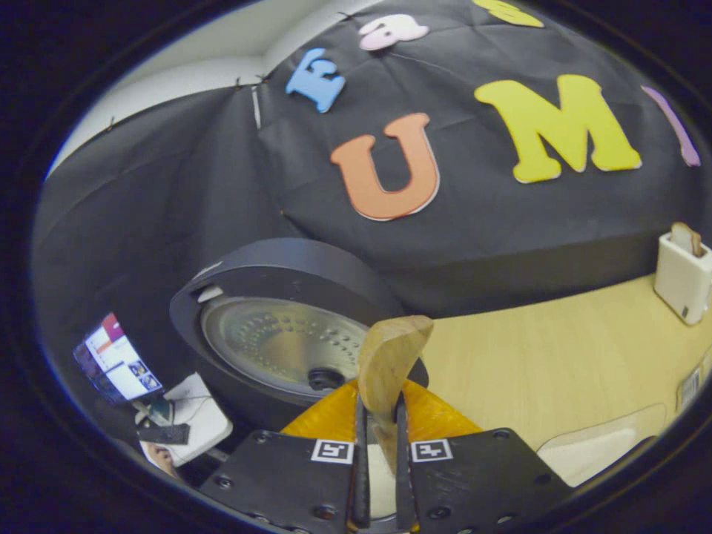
Q: Work out how far the spoon located at <388, 356> is from the camera's viewpoint. In centimetres, please.
A: 8.9
Q: Find the depth of the point at <482, 372>. In centimetres, please.
A: 39.2
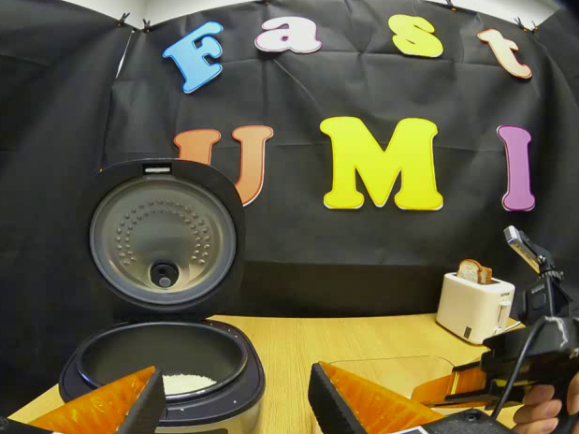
Q: Work out how far the point at <469, 205> is from the camera's viewpoint. In centimetres, please.
A: 75.6
Q: Find the depth of the little white rice located at <187, 383>. In centimetres, please.
A: 32.7
